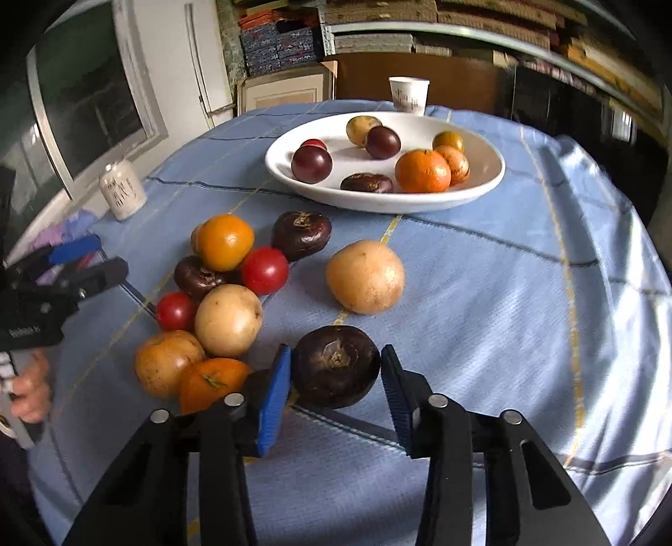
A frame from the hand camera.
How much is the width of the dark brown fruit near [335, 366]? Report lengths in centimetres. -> That'd be about 3.9 cm.
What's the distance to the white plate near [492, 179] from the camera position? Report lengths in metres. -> 0.184 m, roughly.
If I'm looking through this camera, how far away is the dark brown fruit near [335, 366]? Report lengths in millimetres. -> The camera is 109 mm from the dark brown fruit near [335, 366].
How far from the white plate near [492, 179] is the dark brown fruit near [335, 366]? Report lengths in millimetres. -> Close to 202 mm.
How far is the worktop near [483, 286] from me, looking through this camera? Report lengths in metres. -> 0.158 m, roughly.
